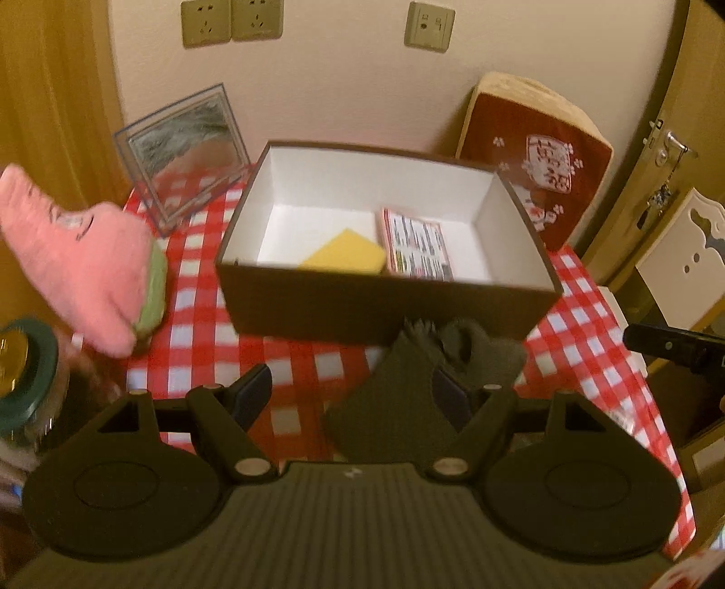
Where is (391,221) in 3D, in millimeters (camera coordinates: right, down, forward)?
(58, -99, 492)

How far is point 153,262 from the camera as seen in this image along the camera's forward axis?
319 millimetres

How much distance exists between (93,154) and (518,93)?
2.167 ft

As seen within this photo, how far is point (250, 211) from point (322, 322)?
0.16 meters

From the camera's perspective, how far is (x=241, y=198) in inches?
13.96

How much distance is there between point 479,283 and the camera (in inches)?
11.43

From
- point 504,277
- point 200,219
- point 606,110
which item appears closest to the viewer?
point 504,277

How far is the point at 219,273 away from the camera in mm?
285

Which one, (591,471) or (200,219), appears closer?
(591,471)

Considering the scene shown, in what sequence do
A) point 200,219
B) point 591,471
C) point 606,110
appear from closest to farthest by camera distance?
1. point 591,471
2. point 200,219
3. point 606,110

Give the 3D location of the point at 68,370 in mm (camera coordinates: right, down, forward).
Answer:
(-209, 61, 178)

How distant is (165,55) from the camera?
408mm

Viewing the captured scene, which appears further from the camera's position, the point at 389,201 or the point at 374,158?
the point at 389,201

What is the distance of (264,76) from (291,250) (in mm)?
323

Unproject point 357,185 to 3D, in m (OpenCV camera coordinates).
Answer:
(0.008, -0.153, 0.490)

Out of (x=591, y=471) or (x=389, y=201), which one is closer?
(x=591, y=471)

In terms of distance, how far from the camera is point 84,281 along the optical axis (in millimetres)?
239

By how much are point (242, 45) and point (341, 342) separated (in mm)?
500

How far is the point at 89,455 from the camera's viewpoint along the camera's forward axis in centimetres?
5.1

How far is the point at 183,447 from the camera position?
272 mm

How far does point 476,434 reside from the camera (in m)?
0.07

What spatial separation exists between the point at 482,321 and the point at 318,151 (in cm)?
31.3

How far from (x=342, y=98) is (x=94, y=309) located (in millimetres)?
525
